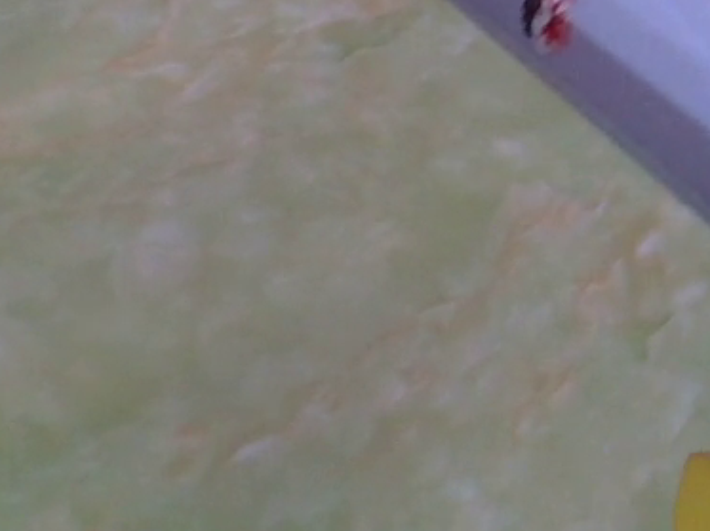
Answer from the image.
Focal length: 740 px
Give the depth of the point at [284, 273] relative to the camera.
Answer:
about 28.7 cm
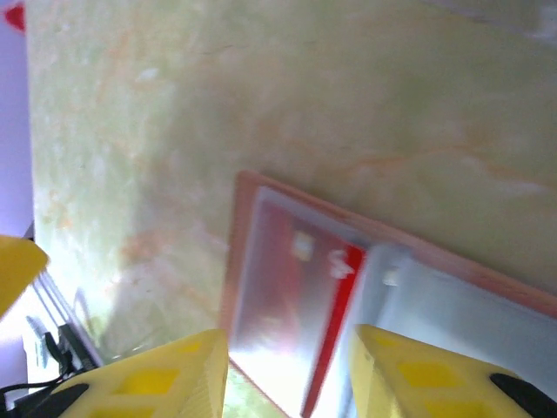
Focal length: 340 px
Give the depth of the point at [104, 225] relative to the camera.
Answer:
about 29.4 cm
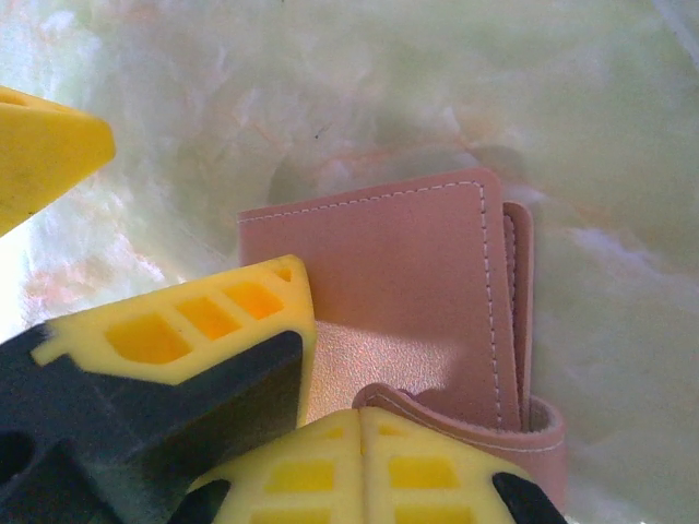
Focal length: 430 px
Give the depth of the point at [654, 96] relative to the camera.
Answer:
about 7.8 cm
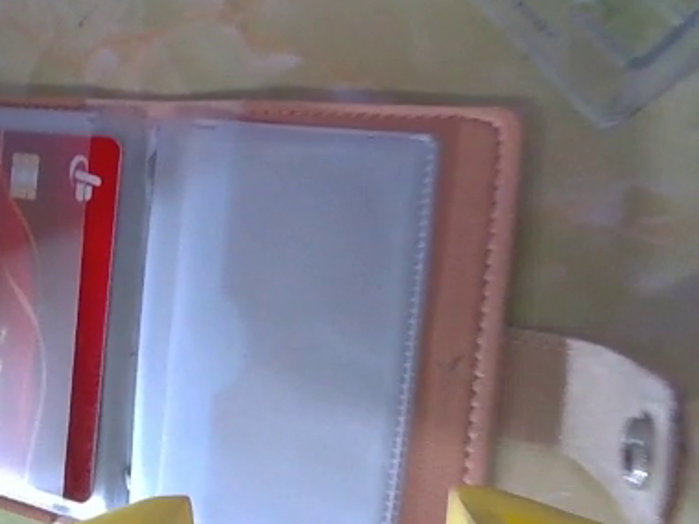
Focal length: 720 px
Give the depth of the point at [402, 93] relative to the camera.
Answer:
about 14.8 cm
